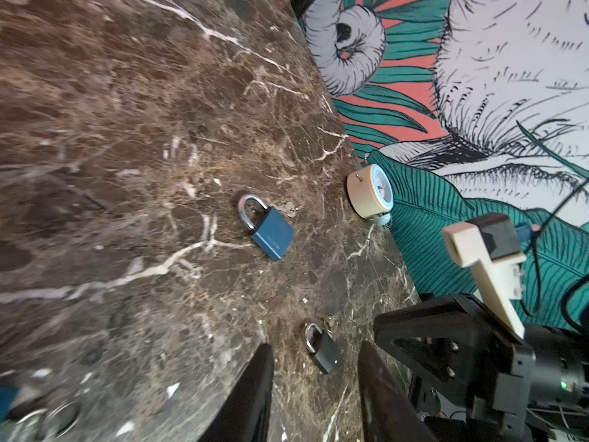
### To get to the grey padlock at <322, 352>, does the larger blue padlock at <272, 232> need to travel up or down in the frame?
down

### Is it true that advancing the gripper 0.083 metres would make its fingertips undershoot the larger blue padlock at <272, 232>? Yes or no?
yes

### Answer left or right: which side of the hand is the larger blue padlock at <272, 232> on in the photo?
left

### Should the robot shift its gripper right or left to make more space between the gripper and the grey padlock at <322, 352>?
left

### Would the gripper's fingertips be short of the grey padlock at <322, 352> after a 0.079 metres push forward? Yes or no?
yes

